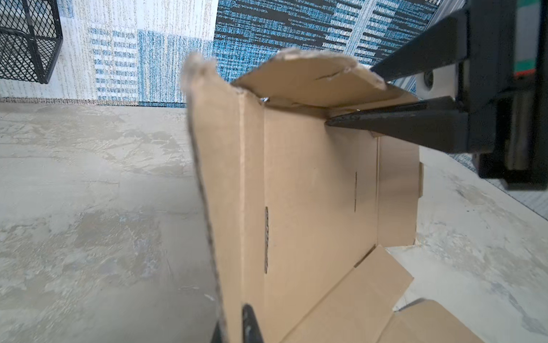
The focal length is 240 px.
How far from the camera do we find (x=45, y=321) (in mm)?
142

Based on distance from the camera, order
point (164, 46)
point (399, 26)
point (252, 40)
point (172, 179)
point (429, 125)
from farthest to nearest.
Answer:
1. point (399, 26)
2. point (252, 40)
3. point (164, 46)
4. point (172, 179)
5. point (429, 125)

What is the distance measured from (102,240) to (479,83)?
0.27 m

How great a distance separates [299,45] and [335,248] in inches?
17.78

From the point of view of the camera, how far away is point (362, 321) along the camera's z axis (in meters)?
0.21

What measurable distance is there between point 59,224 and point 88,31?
28.8 centimetres

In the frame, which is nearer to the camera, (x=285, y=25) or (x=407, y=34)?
(x=285, y=25)

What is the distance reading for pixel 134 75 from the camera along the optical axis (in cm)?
39.3

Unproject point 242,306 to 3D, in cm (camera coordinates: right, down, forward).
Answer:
(-1.2, 4.6, 8.6)

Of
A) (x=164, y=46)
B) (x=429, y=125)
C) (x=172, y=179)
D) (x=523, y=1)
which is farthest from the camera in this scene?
(x=164, y=46)

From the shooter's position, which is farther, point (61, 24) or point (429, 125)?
point (61, 24)

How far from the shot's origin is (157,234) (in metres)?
0.22

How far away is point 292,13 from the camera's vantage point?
1.607 ft

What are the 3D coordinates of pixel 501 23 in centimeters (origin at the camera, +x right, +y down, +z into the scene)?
(9.3, -5.7, 12.0)

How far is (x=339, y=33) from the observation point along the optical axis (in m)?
0.57

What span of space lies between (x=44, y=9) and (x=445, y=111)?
0.42m

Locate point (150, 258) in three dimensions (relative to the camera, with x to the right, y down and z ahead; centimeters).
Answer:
(-11.2, 7.3, 20.2)

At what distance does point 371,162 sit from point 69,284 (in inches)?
11.18

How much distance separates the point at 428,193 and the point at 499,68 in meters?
0.39

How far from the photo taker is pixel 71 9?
1.008ft

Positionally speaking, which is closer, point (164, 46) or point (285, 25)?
point (164, 46)

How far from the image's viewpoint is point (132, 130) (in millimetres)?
331

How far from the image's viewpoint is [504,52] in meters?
0.12
